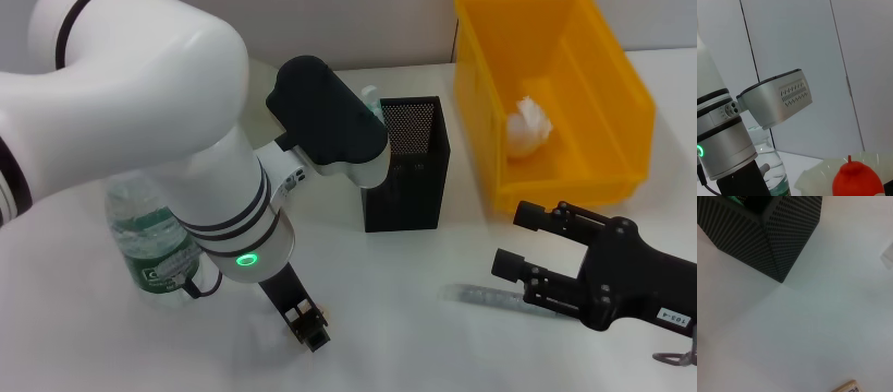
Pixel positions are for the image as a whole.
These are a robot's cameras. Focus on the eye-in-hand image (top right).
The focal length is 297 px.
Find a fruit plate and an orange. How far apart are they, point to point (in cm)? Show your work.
Fruit plate: pixel (816, 178), depth ≈ 56.3 cm
Orange: pixel (855, 181), depth ≈ 49.6 cm
Gap in the image plane ≈ 5.9 cm
Depth gap = 56.3 − 49.6 = 6.7 cm
Total distance = √(gap in the image plane² + depth gap²) = √(5.9² + 6.7²) = 8.9 cm
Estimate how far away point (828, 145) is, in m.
0.777
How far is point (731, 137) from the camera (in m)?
0.328
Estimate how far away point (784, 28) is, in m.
0.831
